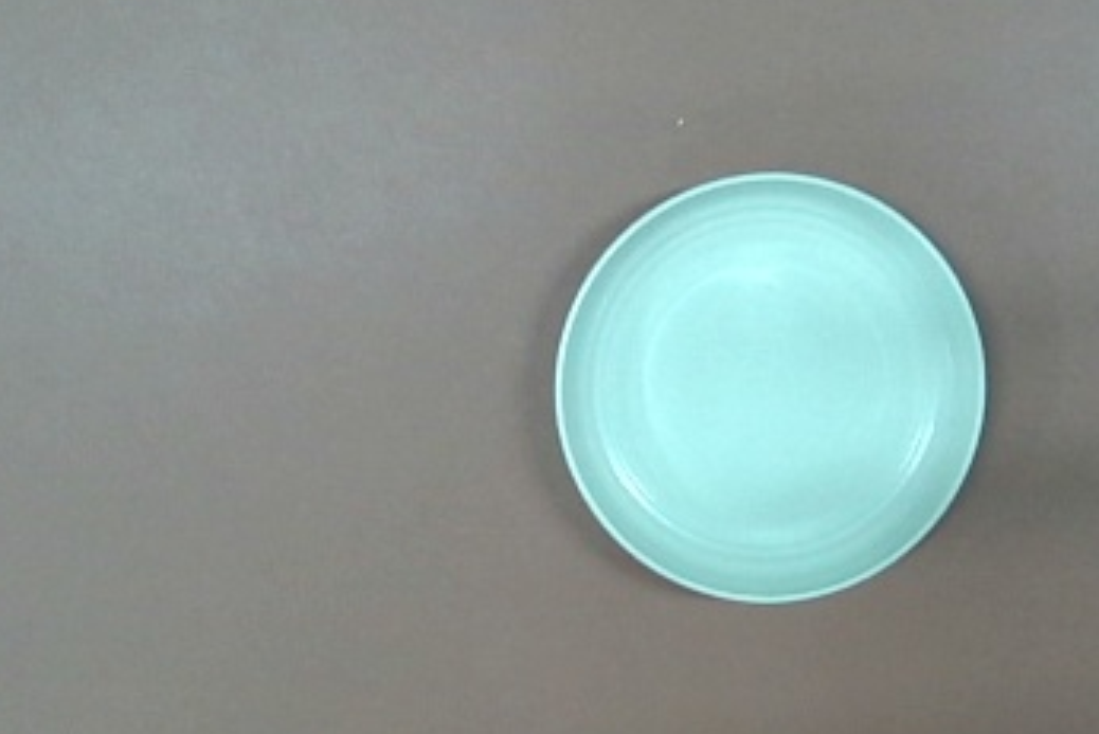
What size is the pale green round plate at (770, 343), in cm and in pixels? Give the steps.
Real span: about 18.2 cm
Endpoints: (770, 176), (770, 602)
Apparent span = 602 - 176 = 426 px
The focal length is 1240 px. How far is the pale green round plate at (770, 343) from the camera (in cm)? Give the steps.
Depth = focal length * real span / apparent span = 1240 * 18.2 / 426 = 53.0 cm
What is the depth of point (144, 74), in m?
0.52
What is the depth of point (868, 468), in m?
0.54
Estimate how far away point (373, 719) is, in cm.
55.9
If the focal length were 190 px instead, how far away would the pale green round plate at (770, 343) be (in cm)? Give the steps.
Depth = focal length * real span / apparent span = 190 * 18.2 / 426 = 8.1 cm
